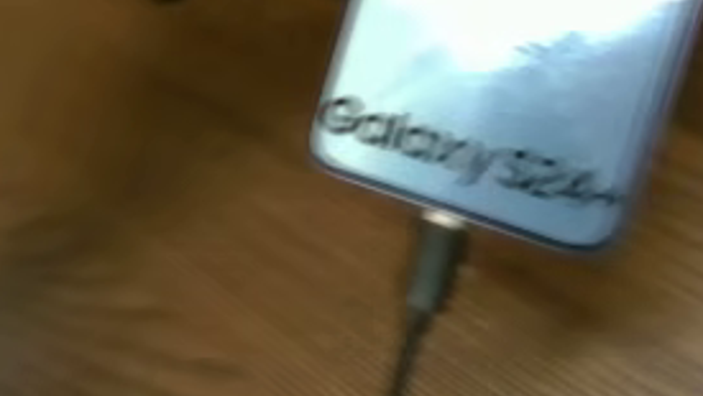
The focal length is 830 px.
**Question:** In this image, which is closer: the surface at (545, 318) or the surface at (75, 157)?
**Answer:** The surface at (545, 318).

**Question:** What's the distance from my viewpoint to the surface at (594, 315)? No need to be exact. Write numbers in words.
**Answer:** Eleven inches.

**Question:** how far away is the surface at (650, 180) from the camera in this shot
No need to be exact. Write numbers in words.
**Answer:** Twelve inches.

